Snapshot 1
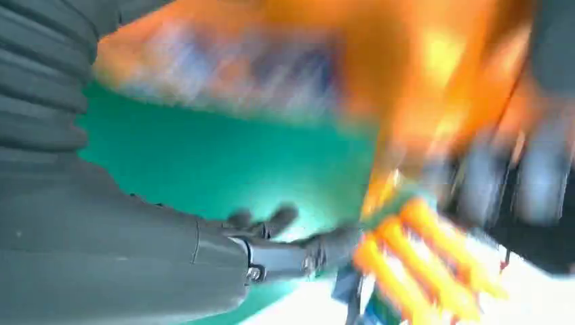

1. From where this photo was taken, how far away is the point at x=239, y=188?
Approximately 40.0 cm.
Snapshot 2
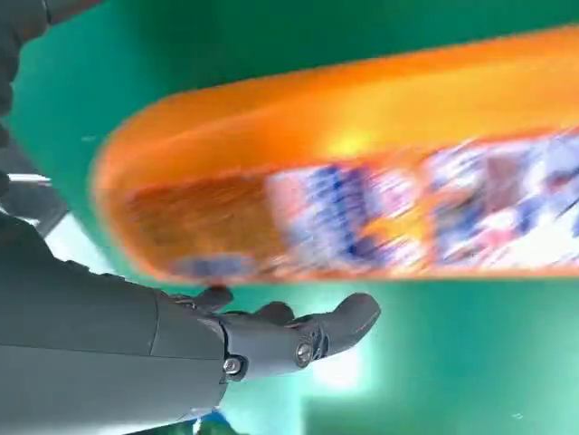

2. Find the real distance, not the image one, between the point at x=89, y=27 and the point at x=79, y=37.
I'd say 0.9 cm.
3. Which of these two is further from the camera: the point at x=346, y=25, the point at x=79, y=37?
The more distant is the point at x=79, y=37.
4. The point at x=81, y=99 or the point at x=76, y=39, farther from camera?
The point at x=81, y=99 is the farther one.
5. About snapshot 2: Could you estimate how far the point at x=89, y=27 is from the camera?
Estimated at 16.6 cm.
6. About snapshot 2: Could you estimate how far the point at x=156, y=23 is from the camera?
Around 15.6 cm.
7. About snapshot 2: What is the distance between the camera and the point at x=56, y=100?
20.5 cm from the camera.
